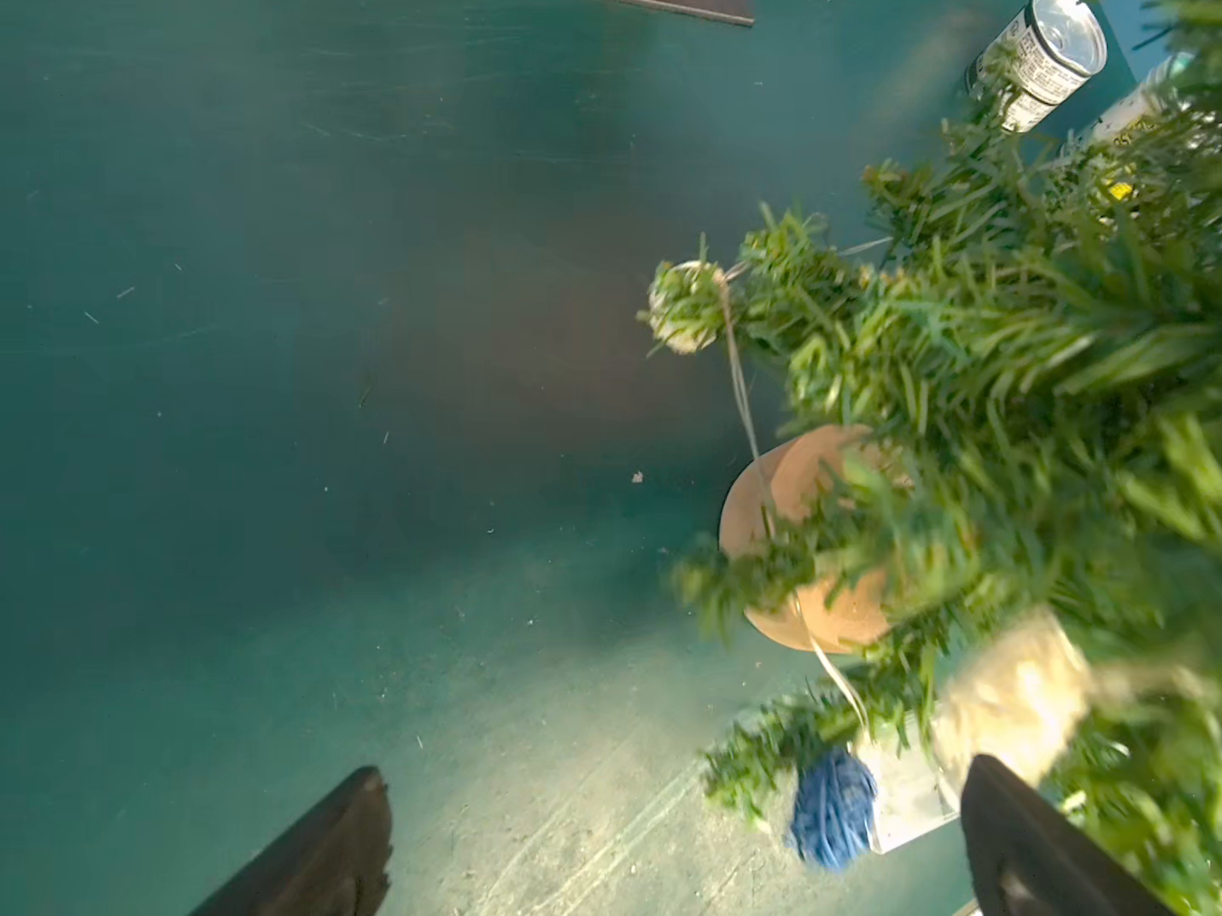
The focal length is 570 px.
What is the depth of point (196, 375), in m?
0.241
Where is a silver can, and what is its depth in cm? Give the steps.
Position in the image: (1055, 43)
Endpoints: (1008, 26), (1072, 93)
Size in pixels = sqrt((1072 - 1008)**2 + (93 - 26)**2) = 93 px
Actual size ~ 6.8 cm
Distance = focal length * actual size / size in pixels = 570 * 6.8 / 93 = 41.7 cm
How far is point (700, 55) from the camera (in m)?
0.373
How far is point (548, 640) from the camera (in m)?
0.264
